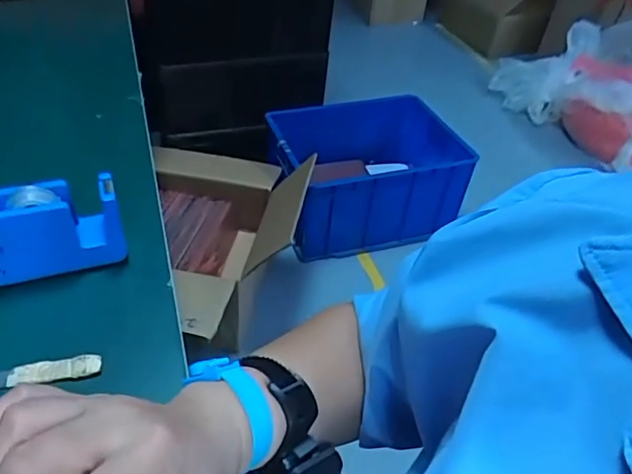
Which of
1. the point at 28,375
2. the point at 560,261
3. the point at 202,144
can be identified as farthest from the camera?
the point at 202,144

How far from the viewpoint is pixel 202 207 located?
57.12 inches

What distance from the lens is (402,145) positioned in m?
1.90

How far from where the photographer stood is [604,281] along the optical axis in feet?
0.77

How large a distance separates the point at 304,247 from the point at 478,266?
50.87 inches

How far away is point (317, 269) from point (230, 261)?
26.4cm

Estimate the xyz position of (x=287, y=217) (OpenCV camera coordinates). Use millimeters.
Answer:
(-77, -53, 1424)

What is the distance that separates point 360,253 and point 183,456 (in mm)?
1458

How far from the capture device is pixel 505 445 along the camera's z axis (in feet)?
0.76

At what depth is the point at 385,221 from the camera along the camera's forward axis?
5.377 feet

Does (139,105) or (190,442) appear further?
(139,105)

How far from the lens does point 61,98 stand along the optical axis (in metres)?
0.73

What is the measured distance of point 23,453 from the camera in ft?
0.66

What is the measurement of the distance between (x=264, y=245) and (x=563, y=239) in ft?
3.95

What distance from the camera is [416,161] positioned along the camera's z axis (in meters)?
1.92

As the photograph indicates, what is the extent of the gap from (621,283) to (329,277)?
1.43 meters

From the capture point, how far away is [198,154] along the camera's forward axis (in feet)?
5.24

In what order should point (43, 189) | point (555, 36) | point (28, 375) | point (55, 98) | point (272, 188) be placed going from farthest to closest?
point (555, 36) > point (272, 188) > point (55, 98) > point (43, 189) > point (28, 375)

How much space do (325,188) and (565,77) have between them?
1.61 metres

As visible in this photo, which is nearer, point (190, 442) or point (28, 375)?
point (190, 442)

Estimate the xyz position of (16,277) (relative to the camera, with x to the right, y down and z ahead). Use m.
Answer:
(-0.282, 0.038, 0.488)

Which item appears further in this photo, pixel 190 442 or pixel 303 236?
pixel 303 236

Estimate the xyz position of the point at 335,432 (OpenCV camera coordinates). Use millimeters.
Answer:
(15, 150, 413)
